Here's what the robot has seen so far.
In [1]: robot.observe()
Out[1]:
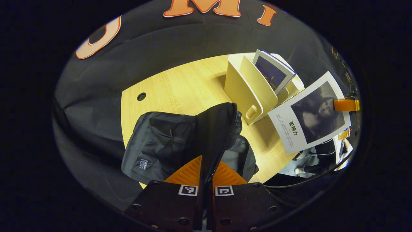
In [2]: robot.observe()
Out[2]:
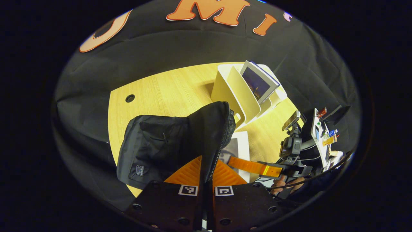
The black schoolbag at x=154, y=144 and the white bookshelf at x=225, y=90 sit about 334 mm from each other.
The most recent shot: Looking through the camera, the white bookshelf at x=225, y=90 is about 358 mm away.
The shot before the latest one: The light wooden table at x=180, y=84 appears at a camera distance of 499 mm.
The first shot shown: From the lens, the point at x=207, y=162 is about 109 mm away.
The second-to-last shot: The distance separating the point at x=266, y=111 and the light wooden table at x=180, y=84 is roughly 437 mm.
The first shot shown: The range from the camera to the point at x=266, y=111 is 375 mm.
